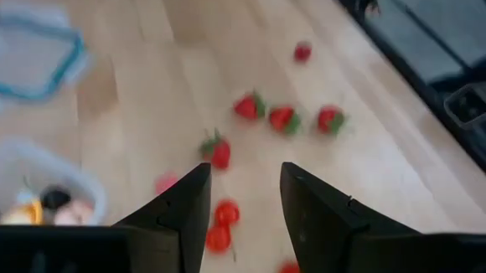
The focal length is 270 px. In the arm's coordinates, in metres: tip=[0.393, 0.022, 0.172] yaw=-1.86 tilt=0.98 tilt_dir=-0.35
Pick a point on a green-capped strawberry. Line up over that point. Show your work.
Green-capped strawberry: pixel (286, 121)
Going straight down, the gripper lands at: (215, 257)
Gap right in the image ≈ 0.080 m
Gap up in the image ≈ 0.145 m
Image right, in the arm's axes = (cos(yaw), sin(yaw)) = (cos(-1.86), sin(-1.86)) = (-0.285, -0.958)
Image up, in the arm's axes = (-sin(yaw), cos(yaw)) = (0.958, -0.285)
Move = gap right · image right + gap up · image up = 0.080 · (-0.285, -0.958) + 0.145 · (0.958, -0.285) = (0.116, -0.118) m
New position = tip + move = (0.393, 0.022) + (0.116, -0.118) = (0.509, -0.096) m
Distance to move = √(0.116² + (-0.118)²) = 0.165 m
Lined up before moving (within 0.02 m)? 0.165 ≥ 0.02, so no
